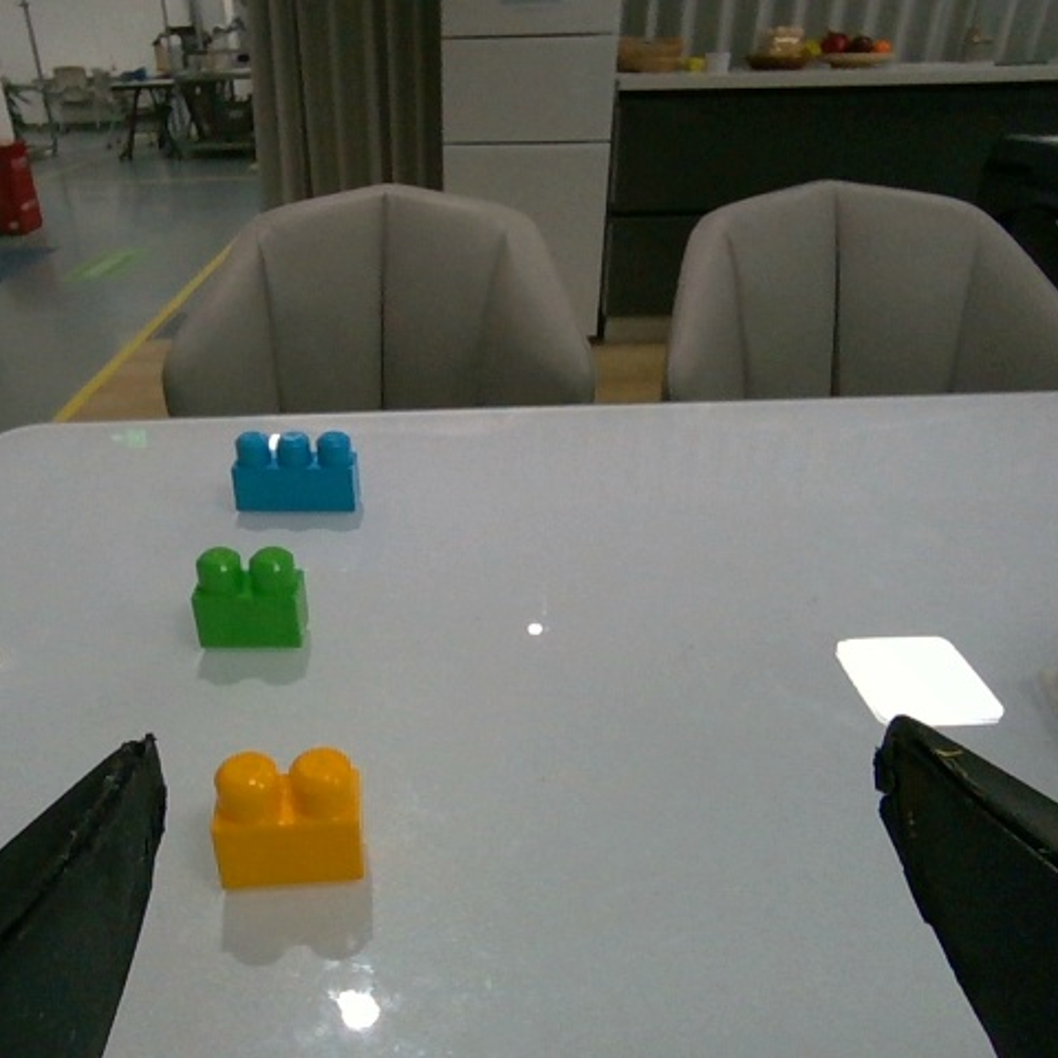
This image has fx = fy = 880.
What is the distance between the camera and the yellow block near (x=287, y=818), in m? Looks like 0.374 meters.
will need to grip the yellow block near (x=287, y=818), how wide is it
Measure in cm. Something like 6.5 centimeters.
